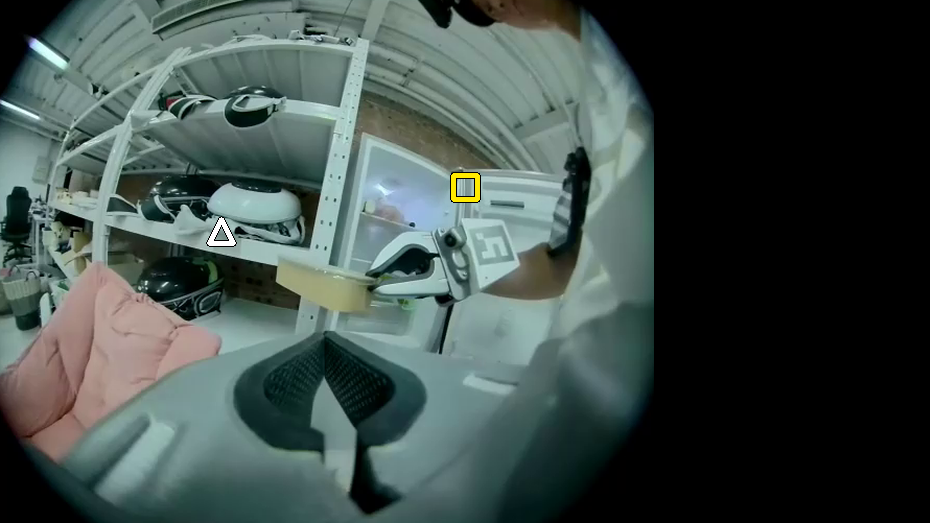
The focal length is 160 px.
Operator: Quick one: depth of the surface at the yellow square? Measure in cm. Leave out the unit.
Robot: 49
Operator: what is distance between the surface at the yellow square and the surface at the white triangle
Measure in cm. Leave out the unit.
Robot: 86
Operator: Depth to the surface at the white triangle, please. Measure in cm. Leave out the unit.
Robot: 32
